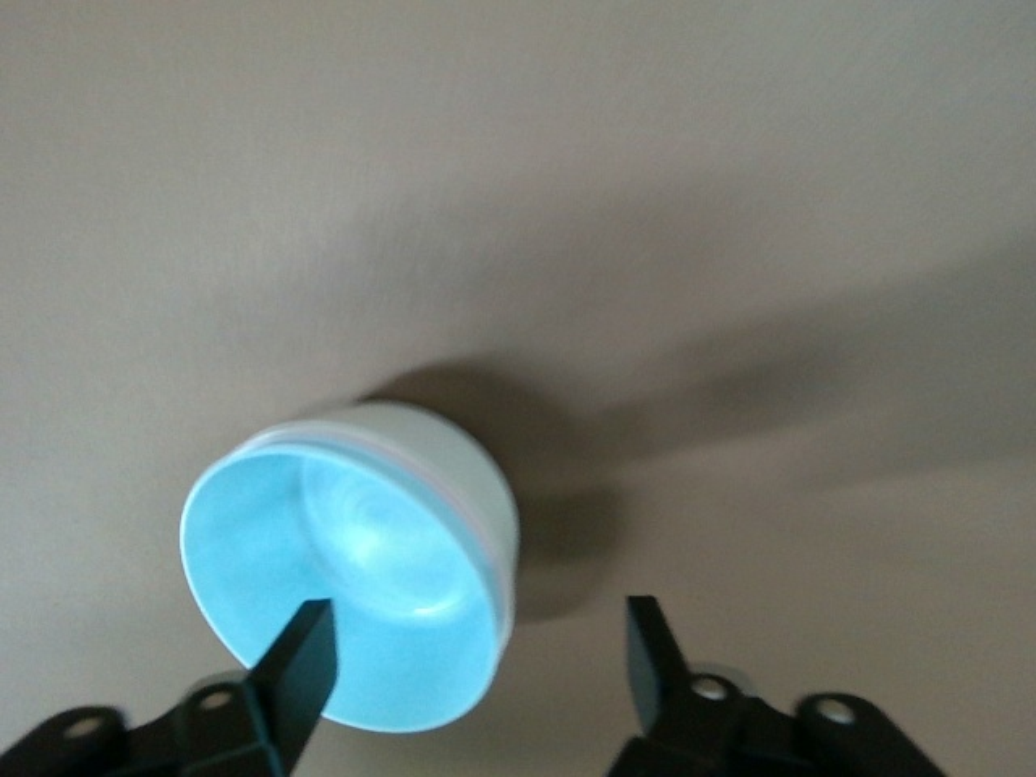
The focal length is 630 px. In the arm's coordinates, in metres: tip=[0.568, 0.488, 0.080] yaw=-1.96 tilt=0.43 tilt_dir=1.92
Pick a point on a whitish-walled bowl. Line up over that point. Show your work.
Whitish-walled bowl: pixel (479, 486)
Where the gripper would land: (506, 571)
Gap right in the picture ≈ -0.018 m
Gap up in the picture ≈ 0.011 m
Picture right, in the arm's axes = (cos(yaw), sin(yaw)) = (cos(-1.96), sin(-1.96)) = (-0.379, -0.925)
Picture up, in the arm's axes = (-sin(yaw), cos(yaw)) = (0.925, -0.379)
Move = gap right × picture right + gap up × picture up = -0.018 × (-0.379, -0.925) + 0.011 × (0.925, -0.379) = (0.017, 0.012) m
New position = tip + move = (0.568, 0.488) + (0.017, 0.012) = (0.585, 0.500) m
Length of the move = √(0.017² + 0.012²) = 0.021 m
Lined up before moving (within 0.02 m)? 0.021 ≥ 0.02, so no
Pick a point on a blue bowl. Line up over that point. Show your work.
Blue bowl: pixel (348, 591)
Where the gripper would land: (506, 571)
Gap right in the picture ≈ -0.074 m
Gap up in the picture ≈ -0.047 m
Picture right, in the arm's axes = (cos(yaw), sin(yaw)) = (cos(-1.96), sin(-1.96)) = (-0.379, -0.925)
Picture up, in the arm's axes = (-sin(yaw), cos(yaw)) = (0.925, -0.379)
Move = gap right × picture right + gap up × picture up = -0.074 × (-0.379, -0.925) + (-0.047) × (0.925, -0.379) = (-0.015, 0.086) m
New position = tip + move = (0.568, 0.488) + (-0.015, 0.086) = (0.553, 0.574) m
Length of the move = √((-0.015)² + 0.086²) = 0.087 m
Lined up before moving (within 0.02 m)? 0.087 ≥ 0.02, so no
